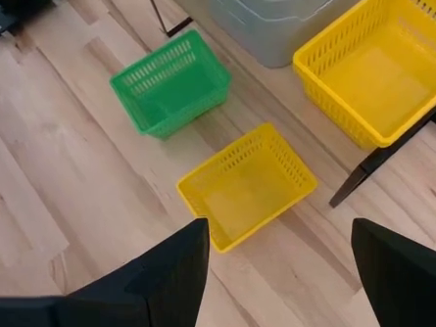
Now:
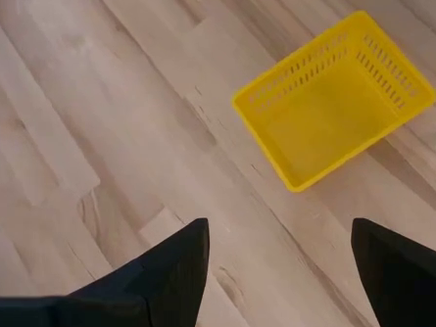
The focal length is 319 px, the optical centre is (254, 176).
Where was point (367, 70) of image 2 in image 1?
[277, 158]
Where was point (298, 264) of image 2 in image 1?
[228, 307]
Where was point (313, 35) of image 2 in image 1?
[240, 130]
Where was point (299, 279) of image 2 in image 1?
[229, 318]
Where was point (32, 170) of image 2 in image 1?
[8, 236]
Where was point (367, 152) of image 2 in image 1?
[280, 220]
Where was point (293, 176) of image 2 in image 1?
[224, 238]
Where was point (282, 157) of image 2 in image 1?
[216, 223]
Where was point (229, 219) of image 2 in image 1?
hidden
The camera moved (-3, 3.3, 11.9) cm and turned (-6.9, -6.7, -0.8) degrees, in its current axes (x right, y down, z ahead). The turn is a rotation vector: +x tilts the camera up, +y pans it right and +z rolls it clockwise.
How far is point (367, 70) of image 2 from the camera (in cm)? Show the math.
In image 1: (277, 158)
Lens distortion: small
Without the rotation = (277, 158) rotated by (6.9, 6.7, 0.8) degrees = (316, 119)
Disparity in x = 316 - 367 = -51 px
Pixels from centre = 316 - 254 = 62 px
Depth = (focal length * move right - pixels from centre * move ahead) / disparity = (319 * (-3) - 62 * 11.9) / (-51) = (-957 - 737.8) / (-51) = -1694.8 / (-51) = 33.2 cm
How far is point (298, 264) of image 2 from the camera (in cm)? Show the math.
In image 1: (228, 307)
Lens distortion: small
Without the rotation = (228, 307) rotated by (6.9, 6.7, 0.8) degrees = (264, 264)
Disparity in x = 264 - 298 = -34 px
Pixels from centre = 264 - 254 = 10 px
Depth = (focal length * move right - pixels from centre * move ahead) / disparity = (319 * (-3) - 10 * 11.9) / (-34) = (-957 - 119) / (-34) = -1076 / (-34) = 31.6 cm
